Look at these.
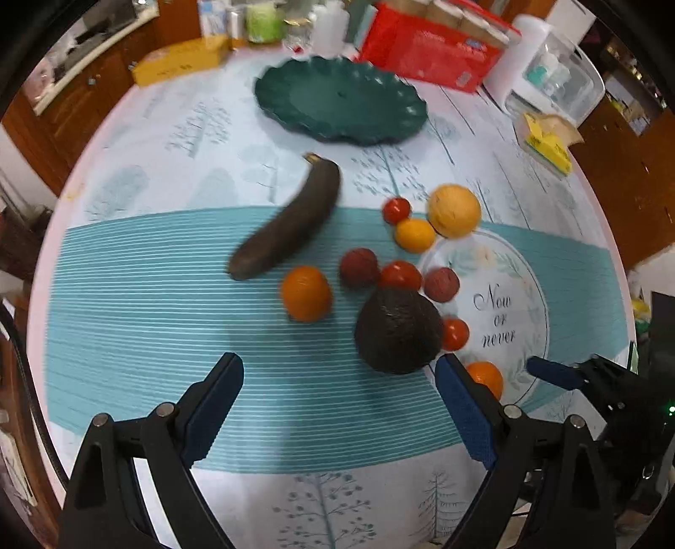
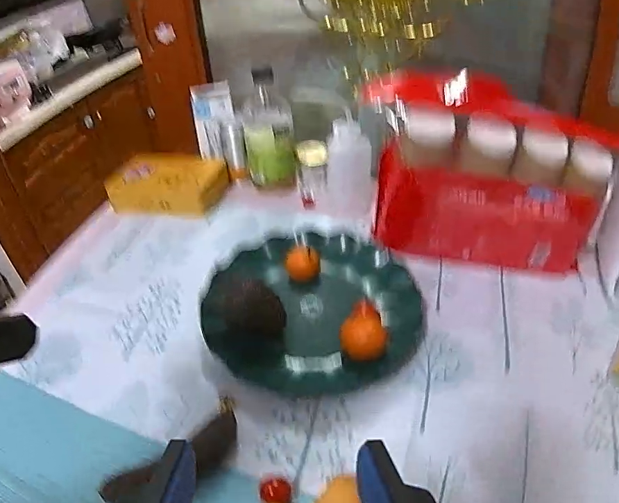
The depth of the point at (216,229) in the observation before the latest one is 8.2 inches.
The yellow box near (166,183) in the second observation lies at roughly 24.0 inches from the camera.
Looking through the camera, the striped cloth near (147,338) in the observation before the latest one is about 6.7 inches away.
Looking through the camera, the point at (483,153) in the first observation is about 12.4 inches away.
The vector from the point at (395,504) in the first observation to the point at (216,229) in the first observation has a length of 11.2 inches.
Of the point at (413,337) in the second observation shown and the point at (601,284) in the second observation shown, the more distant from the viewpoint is the point at (601,284) in the second observation shown.
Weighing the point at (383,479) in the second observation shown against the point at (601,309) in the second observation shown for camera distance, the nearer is the point at (383,479) in the second observation shown.
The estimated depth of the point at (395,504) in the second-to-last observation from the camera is 6.2 inches.
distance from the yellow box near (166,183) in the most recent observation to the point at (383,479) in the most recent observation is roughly 23.3 inches
